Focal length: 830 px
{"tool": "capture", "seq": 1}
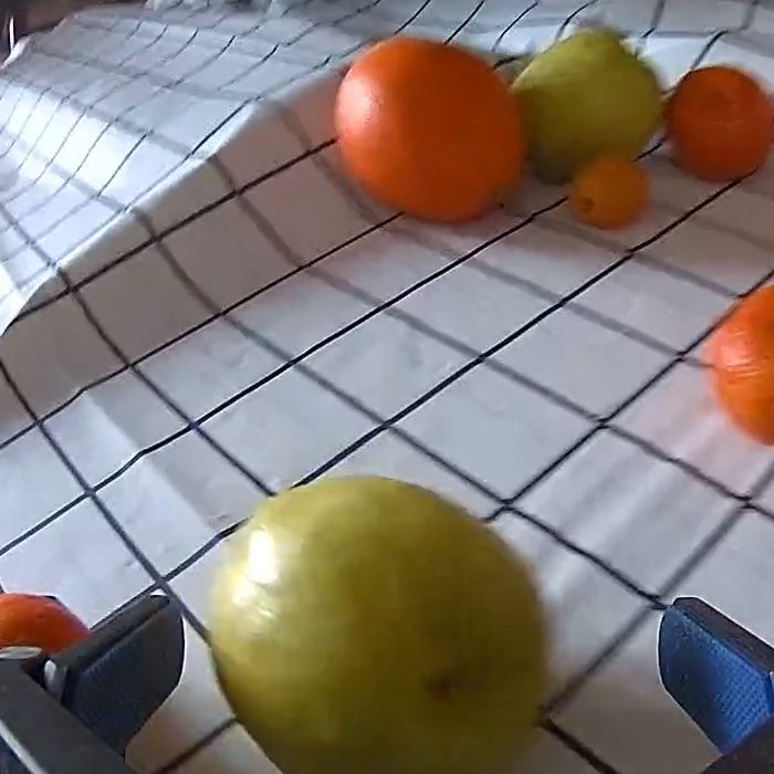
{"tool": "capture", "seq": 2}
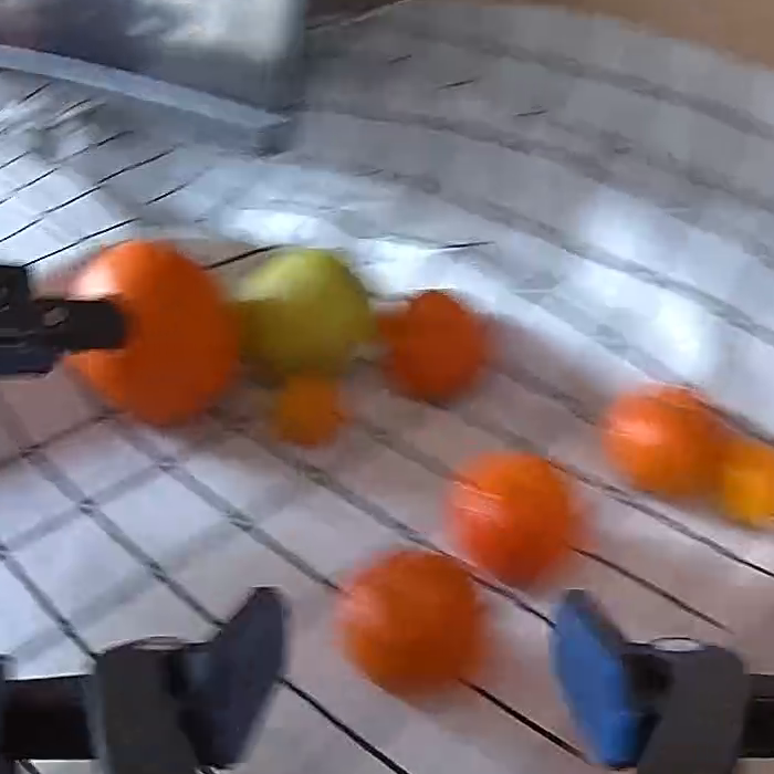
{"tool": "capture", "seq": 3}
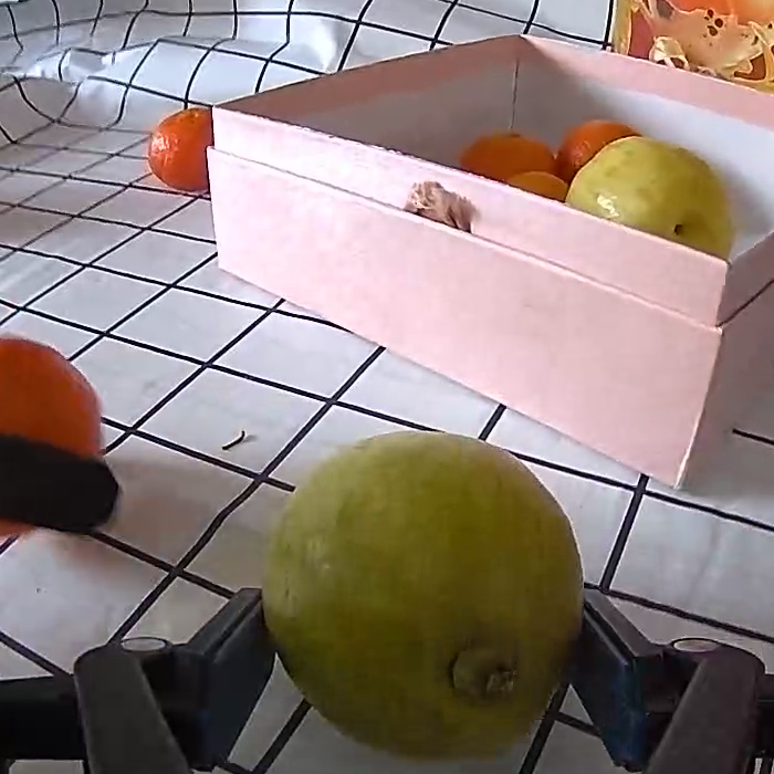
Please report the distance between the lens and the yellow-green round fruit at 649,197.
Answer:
26.7 cm
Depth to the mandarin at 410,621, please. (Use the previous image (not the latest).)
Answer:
22.2 cm
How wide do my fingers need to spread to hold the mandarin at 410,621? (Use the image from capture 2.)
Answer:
4.3 cm
